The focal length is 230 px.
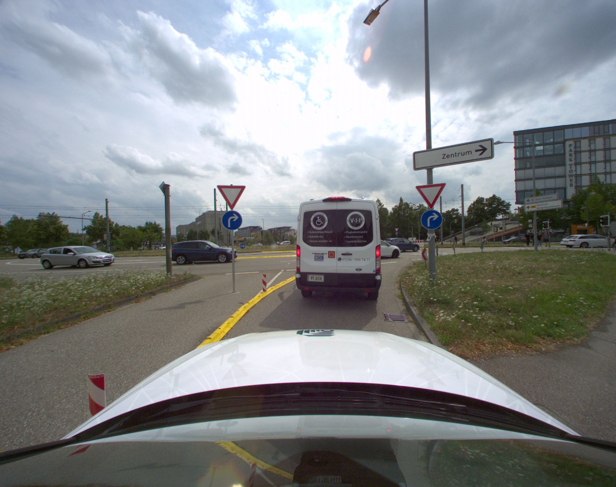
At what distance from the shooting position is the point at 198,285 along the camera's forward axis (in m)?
8.09

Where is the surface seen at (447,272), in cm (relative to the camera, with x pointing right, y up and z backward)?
(492, -108, -837)

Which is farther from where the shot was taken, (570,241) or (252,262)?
(570,241)

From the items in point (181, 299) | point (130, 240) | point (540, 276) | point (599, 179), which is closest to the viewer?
point (181, 299)

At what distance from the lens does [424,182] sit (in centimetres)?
734

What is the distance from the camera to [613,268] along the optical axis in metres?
8.80

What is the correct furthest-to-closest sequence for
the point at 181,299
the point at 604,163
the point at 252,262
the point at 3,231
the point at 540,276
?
the point at 604,163 > the point at 3,231 > the point at 252,262 > the point at 540,276 > the point at 181,299

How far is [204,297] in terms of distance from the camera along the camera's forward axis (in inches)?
250

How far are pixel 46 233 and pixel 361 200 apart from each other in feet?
235

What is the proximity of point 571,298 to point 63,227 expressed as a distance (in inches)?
2912

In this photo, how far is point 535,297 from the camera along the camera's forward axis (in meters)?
4.97

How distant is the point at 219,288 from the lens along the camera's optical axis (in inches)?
282

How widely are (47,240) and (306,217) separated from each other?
7129cm

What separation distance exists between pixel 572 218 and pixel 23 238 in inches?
4710

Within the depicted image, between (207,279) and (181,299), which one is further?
(207,279)

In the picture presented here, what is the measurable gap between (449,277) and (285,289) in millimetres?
5288

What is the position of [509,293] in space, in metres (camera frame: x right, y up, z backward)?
(4.72, -1.20, -5.50)

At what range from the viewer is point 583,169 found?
57759mm

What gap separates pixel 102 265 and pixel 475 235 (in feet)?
269

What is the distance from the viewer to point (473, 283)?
627 centimetres

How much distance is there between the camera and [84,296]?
18.4 feet

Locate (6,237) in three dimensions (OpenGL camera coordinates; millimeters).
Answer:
(-56420, 897, -42565)
